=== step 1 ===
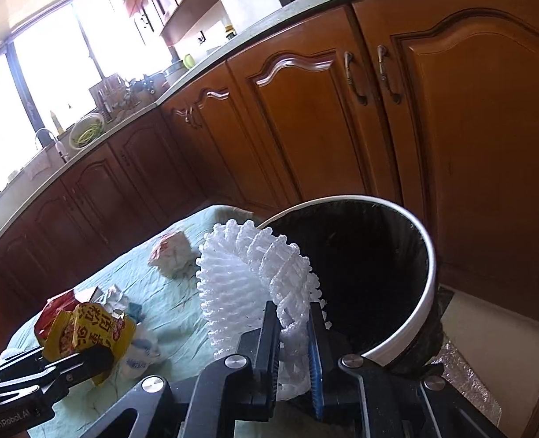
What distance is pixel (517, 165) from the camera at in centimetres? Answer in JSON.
{"value_cm": 29.2}
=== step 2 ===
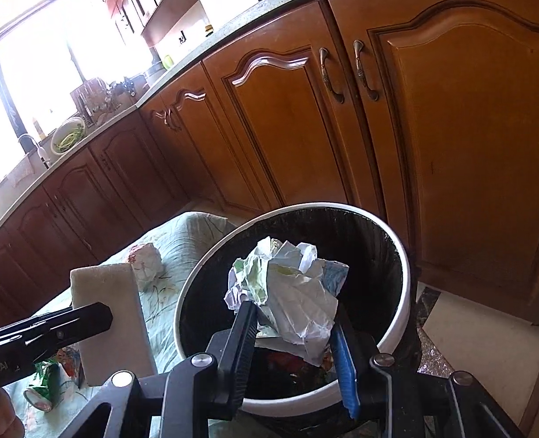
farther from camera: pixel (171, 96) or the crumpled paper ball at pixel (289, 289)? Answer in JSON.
{"value": "pixel (171, 96)"}
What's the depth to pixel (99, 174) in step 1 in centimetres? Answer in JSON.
{"value_cm": 129.3}
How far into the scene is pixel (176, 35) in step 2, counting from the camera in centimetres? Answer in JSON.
{"value_cm": 156.7}
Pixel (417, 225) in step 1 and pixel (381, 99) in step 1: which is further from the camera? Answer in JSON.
{"value": "pixel (381, 99) in step 1"}
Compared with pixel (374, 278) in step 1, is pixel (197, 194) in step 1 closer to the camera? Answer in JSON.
{"value": false}
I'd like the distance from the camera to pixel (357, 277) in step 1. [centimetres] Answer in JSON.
{"value_cm": 30.2}
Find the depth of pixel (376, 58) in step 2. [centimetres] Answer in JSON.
{"value_cm": 35.4}
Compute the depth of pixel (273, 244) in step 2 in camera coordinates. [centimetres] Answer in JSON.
{"value_cm": 13.9}
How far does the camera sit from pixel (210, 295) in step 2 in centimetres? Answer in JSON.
{"value_cm": 25.7}
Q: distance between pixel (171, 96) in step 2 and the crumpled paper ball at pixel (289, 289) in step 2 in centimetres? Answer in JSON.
{"value_cm": 106.1}
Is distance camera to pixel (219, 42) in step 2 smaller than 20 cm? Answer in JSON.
{"value": false}
